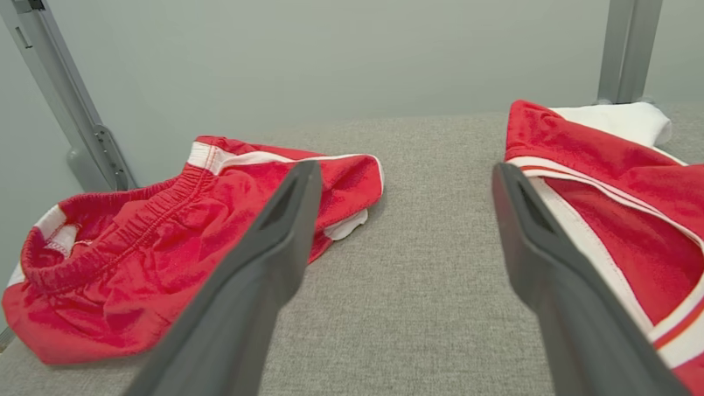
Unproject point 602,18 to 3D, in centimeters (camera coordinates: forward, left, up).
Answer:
(60.1, -38.7, 27.5)

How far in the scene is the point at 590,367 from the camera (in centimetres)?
6.4

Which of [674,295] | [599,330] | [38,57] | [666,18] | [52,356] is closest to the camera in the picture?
[599,330]

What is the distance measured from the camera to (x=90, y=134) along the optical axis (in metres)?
0.88

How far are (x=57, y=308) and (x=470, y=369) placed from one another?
242 millimetres

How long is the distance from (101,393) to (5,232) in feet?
1.95

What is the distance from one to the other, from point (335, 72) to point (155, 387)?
28.28 inches

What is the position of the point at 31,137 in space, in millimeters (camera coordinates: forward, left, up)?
(716, 521, 99)

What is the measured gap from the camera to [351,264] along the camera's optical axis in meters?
0.28

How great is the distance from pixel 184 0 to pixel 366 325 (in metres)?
0.69

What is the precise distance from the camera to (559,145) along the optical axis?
10.52 inches

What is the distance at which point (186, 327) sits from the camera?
0.230 ft

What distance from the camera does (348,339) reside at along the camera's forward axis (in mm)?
235

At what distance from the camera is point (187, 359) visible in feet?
0.21

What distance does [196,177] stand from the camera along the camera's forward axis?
1.086 feet

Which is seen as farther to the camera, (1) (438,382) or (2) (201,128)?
(2) (201,128)

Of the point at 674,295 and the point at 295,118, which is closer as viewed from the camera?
the point at 674,295

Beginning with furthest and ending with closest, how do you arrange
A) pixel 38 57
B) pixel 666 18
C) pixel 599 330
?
pixel 38 57 → pixel 666 18 → pixel 599 330

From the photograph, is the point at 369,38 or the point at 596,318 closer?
the point at 596,318

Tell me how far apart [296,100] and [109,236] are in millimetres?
544

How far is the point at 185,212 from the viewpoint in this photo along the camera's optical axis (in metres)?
0.30

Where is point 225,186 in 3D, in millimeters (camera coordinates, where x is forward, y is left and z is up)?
(312, 89, 9)

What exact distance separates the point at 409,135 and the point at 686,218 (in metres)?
0.24
